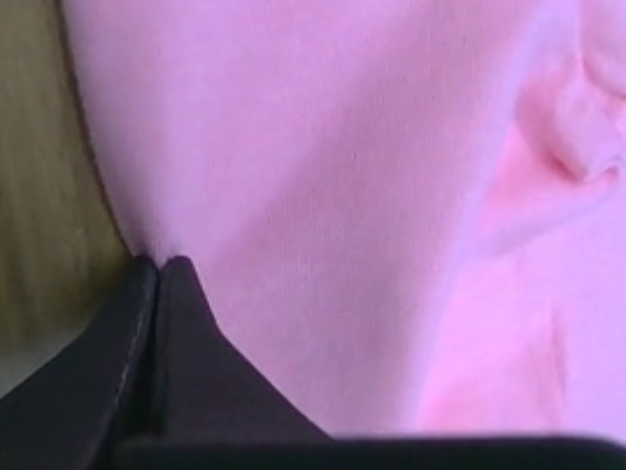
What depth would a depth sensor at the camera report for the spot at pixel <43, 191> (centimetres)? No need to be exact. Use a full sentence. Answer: The spot at pixel <43, 191> lies at roughly 14 cm from the camera.
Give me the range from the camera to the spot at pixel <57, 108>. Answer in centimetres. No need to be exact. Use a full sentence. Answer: Relative to the camera, the spot at pixel <57, 108> sits at a depth of 14 cm.
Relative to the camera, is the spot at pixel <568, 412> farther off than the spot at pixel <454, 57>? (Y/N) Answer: Y
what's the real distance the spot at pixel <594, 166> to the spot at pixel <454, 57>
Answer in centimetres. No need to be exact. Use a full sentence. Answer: The spot at pixel <594, 166> and the spot at pixel <454, 57> sit about 4 cm from each other.
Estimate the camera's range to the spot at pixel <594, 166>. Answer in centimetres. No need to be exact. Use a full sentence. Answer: The spot at pixel <594, 166> sits 18 cm from the camera.
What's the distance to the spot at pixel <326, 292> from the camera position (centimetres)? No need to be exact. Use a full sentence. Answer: Measured from the camera, the spot at pixel <326, 292> is 16 cm away.
